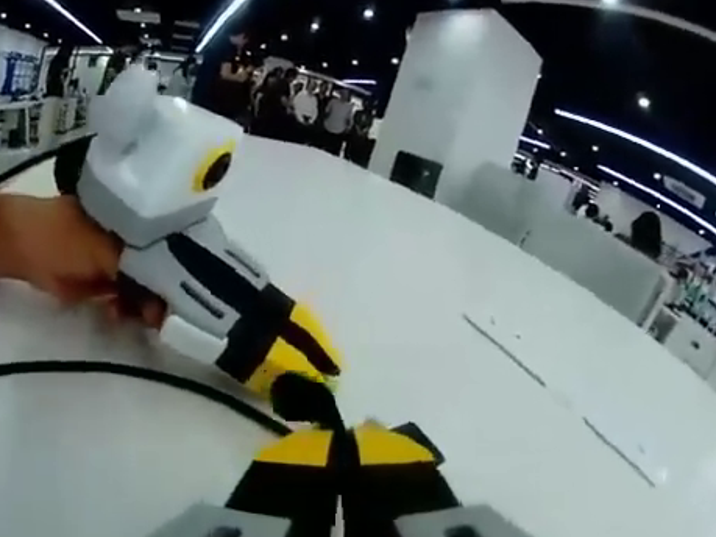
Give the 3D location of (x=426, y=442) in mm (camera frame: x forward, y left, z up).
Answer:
(165, -40, -99)

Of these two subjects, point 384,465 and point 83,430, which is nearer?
point 384,465

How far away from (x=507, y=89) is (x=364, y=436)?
3.341 metres

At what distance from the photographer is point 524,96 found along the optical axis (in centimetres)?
268.8

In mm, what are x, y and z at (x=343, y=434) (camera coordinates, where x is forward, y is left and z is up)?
(109, 4, -61)

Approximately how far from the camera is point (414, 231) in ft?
2.013

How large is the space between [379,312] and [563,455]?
200mm

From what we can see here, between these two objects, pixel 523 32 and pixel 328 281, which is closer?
pixel 328 281

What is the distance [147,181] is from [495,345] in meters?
0.311

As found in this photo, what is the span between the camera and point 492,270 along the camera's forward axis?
1.773ft

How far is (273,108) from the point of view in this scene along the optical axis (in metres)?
4.630

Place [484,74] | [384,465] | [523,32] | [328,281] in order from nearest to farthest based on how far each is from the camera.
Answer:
1. [384,465]
2. [328,281]
3. [484,74]
4. [523,32]

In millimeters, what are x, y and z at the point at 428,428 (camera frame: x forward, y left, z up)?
(177, -43, -96)

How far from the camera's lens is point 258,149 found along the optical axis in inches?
41.68

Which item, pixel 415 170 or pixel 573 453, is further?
pixel 415 170

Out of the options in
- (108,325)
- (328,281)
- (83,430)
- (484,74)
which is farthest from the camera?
(484,74)

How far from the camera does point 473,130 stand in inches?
102.58

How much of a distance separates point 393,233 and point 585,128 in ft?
18.248

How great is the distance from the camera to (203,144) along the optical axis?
122 mm

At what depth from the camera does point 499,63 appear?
2.355 metres

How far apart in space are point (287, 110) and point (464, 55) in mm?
3257

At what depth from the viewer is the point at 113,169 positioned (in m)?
0.108

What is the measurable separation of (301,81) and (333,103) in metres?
0.674
